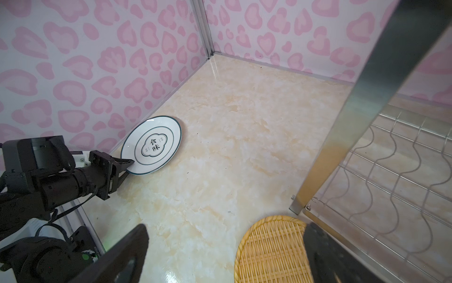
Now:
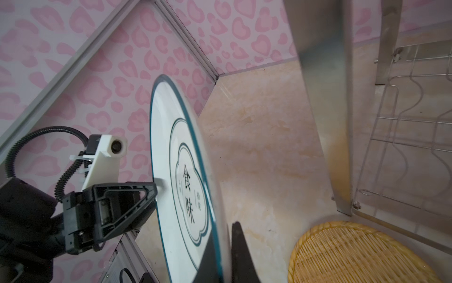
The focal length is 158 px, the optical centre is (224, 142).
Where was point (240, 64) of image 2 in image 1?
[240, 51]
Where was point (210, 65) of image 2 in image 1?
[209, 36]
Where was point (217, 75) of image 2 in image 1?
[213, 51]
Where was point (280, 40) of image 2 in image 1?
[285, 46]
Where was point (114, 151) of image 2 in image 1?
moved
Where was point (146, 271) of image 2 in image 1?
[83, 225]
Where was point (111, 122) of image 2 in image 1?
[78, 47]
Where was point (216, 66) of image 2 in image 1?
[215, 41]
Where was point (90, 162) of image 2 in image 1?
moved
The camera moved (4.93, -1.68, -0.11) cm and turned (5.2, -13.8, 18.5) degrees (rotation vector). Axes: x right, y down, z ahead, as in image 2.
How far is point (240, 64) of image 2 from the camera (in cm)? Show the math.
Match in image 1: (240, 51)
Lens distortion: small, but non-square pixels can throw off triangulation
Estimated depth: about 67.9 cm
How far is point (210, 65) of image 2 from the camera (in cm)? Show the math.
Match in image 1: (209, 36)
Lens distortion: small, but non-square pixels can throw off triangulation
Estimated depth: about 75.9 cm
